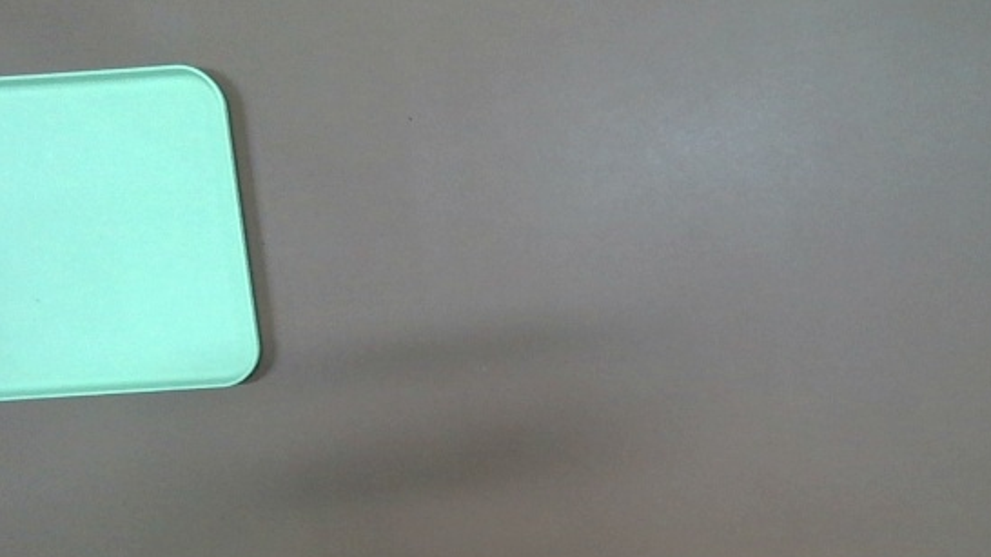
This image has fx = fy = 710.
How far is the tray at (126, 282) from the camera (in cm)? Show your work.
Actual size ≈ 26.6 cm
Edges: (110, 71), (130, 390)
Size in pixels = √((130 − 110)² + (390 − 71)²) = 320 px
Depth = focal length × actual size ÷ size in pixels = 710 × 26.6 ÷ 320 = 59.0 cm
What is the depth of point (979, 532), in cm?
62.2
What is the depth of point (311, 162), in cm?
58.0
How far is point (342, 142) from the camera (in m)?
0.58
